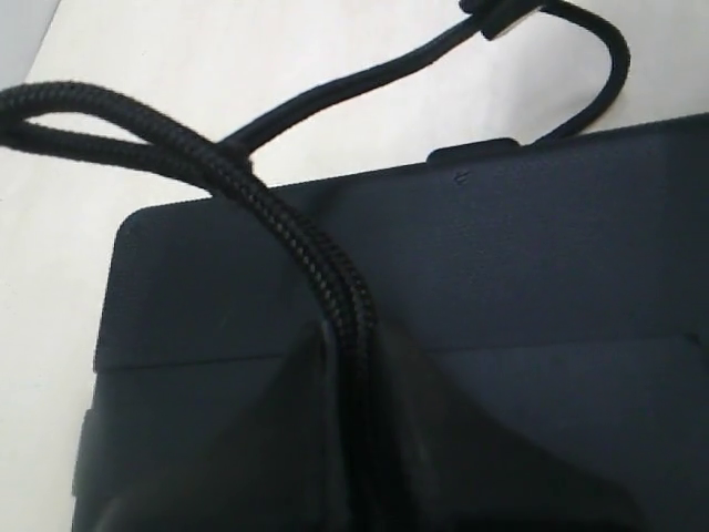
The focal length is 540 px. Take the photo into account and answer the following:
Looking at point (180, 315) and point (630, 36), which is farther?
point (630, 36)

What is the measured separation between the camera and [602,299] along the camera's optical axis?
0.141 meters

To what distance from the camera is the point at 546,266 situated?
0.148 meters

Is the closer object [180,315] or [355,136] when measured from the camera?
[180,315]

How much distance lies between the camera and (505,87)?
0.256 m

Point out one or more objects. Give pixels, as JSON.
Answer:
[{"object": "black cord", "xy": [276, 216]}]

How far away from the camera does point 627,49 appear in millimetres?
236

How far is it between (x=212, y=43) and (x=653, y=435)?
1.030 ft

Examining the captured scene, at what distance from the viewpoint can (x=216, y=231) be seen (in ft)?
0.620

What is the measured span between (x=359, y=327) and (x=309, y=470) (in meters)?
0.051

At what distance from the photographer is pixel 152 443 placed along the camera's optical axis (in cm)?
16.9

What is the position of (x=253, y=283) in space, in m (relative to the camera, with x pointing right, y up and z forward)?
(-0.032, -0.013, 0.176)

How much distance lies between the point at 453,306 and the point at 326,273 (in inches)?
1.90

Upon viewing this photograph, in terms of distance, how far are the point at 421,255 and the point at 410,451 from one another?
96 millimetres

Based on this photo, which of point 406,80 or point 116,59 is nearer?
point 406,80

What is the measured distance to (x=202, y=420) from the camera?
0.166 m

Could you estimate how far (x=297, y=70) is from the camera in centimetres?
30.7

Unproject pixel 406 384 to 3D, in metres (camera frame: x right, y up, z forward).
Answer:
(0.009, -0.023, 0.087)
